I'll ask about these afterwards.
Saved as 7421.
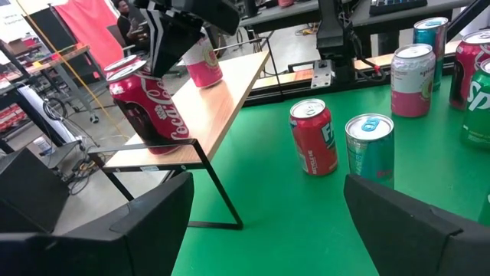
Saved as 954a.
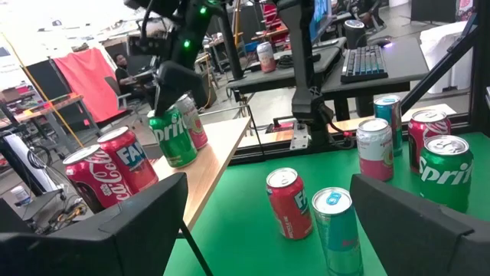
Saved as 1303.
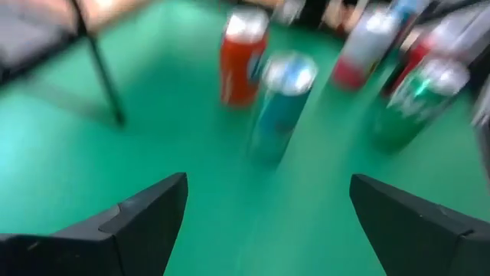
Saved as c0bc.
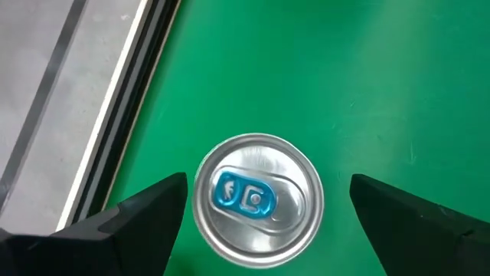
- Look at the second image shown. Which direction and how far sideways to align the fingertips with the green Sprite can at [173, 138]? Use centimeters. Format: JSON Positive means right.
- {"right_cm": -15.6}
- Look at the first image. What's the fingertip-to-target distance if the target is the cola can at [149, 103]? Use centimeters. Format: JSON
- {"result_cm": 24.5}
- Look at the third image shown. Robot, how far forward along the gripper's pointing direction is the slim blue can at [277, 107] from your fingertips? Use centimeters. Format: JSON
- {"result_cm": 15.5}
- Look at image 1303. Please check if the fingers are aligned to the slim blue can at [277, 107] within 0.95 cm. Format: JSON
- {"result": false}
